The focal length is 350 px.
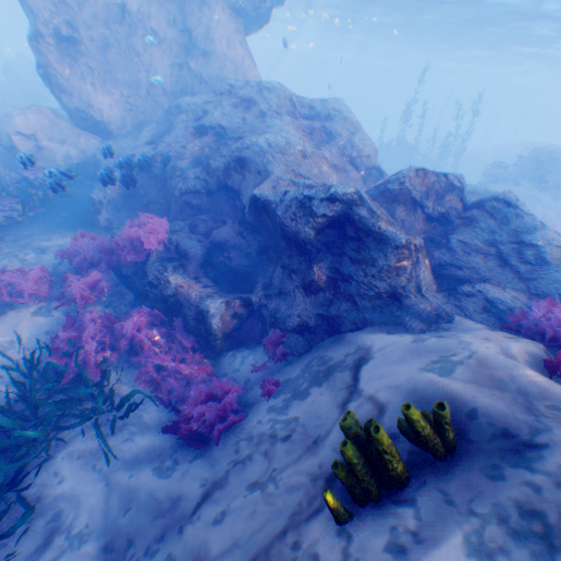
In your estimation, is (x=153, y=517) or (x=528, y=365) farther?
(x=153, y=517)

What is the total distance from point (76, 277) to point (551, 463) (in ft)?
29.7

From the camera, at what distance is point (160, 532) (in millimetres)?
4455

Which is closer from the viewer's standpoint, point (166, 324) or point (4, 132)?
point (166, 324)

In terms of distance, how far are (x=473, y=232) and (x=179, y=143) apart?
9415 mm

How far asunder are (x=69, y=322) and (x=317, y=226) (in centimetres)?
534

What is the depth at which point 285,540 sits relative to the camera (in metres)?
3.22

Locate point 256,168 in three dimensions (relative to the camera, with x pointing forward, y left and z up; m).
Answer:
(8.79, 0.57, 2.82)

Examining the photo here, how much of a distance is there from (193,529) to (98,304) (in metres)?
5.63

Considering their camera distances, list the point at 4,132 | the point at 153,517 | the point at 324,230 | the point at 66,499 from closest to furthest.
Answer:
the point at 153,517 < the point at 66,499 < the point at 324,230 < the point at 4,132

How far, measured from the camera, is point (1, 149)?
15.1 metres

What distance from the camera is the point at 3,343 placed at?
23.8 feet

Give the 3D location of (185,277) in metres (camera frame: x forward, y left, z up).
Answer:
(7.63, 2.01, 0.07)

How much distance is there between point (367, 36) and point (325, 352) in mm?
48193

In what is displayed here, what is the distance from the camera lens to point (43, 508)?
4.97 meters

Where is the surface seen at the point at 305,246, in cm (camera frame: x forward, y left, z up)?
(684, -51, 67)

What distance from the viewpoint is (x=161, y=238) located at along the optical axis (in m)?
8.10

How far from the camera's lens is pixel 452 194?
26.0 feet

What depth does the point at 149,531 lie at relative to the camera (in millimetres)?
4528

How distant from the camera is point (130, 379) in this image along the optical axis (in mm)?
6927

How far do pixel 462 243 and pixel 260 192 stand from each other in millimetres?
4537

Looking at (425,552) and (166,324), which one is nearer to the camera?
(425,552)

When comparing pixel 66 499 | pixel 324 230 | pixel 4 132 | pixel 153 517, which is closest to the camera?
pixel 153 517
